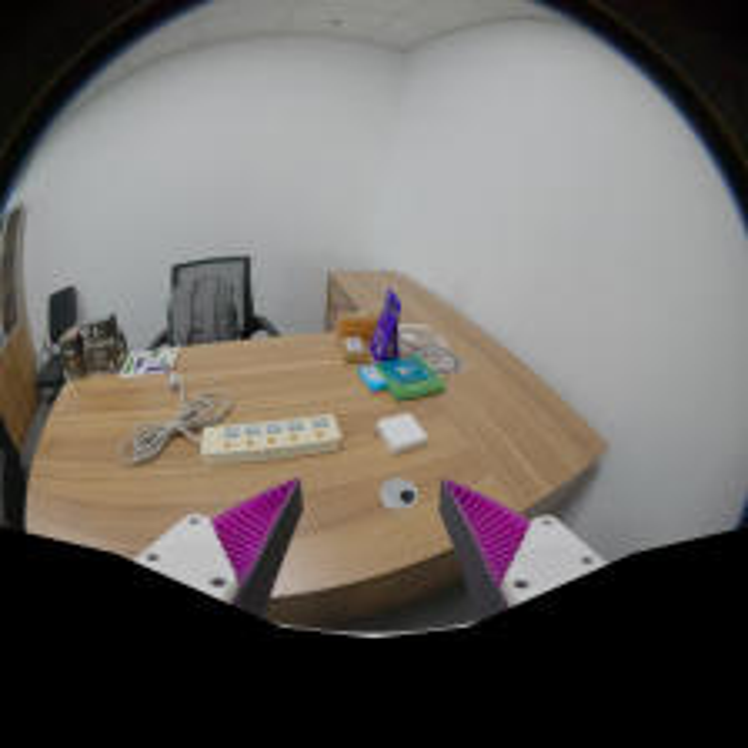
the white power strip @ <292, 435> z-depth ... 51.3 centimetres
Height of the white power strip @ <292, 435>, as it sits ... 3.5 centimetres
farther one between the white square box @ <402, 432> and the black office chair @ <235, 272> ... The black office chair
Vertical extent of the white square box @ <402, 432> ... 2.5 centimetres
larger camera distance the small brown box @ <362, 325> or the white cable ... The small brown box
